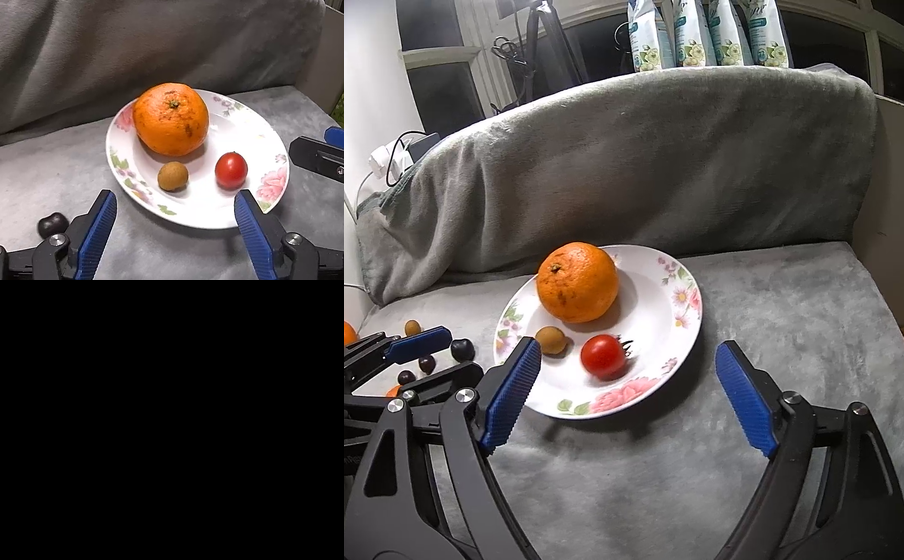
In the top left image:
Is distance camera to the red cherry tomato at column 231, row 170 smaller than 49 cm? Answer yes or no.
Yes.
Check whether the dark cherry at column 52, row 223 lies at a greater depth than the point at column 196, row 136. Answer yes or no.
No.
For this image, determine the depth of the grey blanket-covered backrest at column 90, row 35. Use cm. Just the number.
19.3
